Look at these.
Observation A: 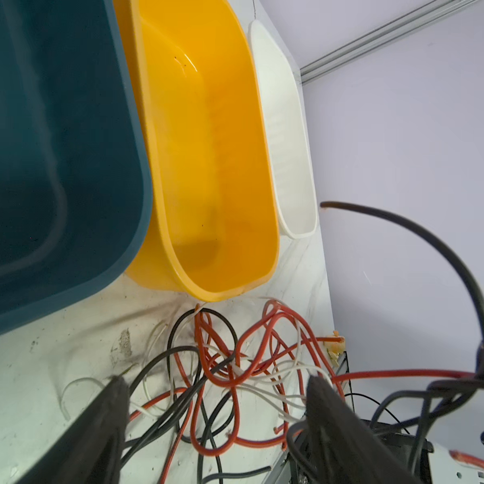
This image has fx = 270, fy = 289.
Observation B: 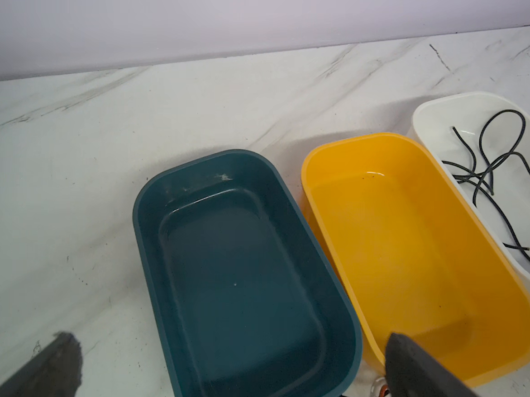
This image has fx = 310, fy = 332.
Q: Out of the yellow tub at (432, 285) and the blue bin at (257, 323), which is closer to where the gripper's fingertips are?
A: the blue bin
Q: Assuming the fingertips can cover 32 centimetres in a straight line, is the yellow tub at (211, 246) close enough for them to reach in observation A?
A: yep
